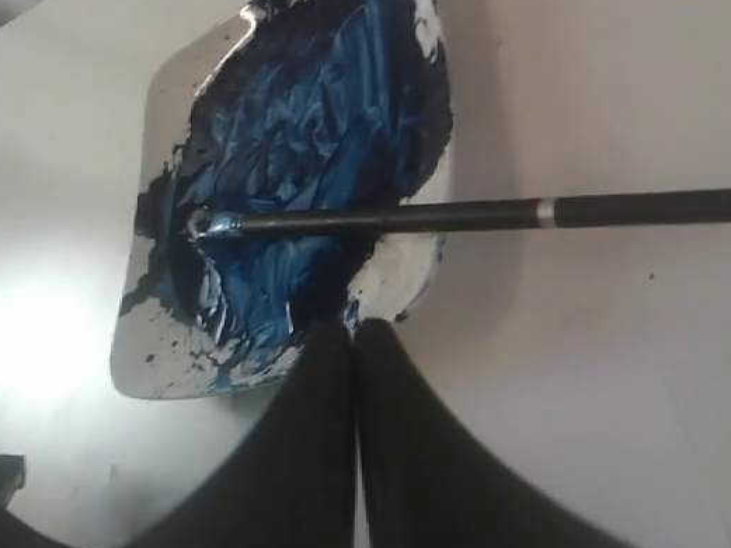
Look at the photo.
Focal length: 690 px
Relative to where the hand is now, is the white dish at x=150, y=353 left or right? Left, judging by the image.
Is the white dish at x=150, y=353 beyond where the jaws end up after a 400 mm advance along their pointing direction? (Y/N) N
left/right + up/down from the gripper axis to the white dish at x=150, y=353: Go 100 mm left and 141 mm down.
